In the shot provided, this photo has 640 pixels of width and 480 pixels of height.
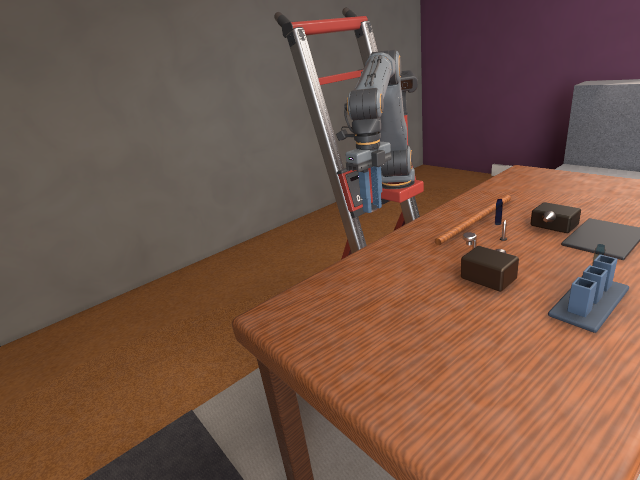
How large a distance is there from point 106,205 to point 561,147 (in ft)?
12.766

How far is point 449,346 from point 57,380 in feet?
7.305

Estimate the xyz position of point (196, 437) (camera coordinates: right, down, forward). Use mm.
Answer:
(-526, 842, 1694)

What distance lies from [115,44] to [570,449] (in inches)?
118.05

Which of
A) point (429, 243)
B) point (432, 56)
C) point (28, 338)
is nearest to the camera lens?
point (429, 243)

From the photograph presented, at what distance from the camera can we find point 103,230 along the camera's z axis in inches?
108.74

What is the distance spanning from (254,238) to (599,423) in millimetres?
3107

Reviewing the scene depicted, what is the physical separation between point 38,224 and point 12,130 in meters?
0.574

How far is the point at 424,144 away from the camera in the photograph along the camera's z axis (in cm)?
483.8

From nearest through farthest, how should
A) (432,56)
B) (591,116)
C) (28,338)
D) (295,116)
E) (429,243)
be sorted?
(429,243) < (28,338) < (591,116) < (295,116) < (432,56)

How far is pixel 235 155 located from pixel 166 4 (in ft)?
3.681

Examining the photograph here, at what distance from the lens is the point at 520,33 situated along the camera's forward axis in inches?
142.05

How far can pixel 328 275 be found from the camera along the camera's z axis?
3.977 ft

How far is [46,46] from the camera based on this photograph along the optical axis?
2.313 meters

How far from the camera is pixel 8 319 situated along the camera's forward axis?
99.66 inches

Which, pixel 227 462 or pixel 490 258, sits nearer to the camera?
pixel 490 258

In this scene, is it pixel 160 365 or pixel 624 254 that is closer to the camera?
pixel 624 254

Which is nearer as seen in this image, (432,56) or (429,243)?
(429,243)

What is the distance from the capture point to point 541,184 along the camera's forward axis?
5.445ft

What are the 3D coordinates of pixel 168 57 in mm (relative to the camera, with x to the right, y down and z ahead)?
(-1049, -1264, 2752)

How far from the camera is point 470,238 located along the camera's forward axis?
106.6cm

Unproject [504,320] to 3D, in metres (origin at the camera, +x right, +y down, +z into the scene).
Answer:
(0.430, 0.188, 0.926)

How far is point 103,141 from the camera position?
8.611 feet
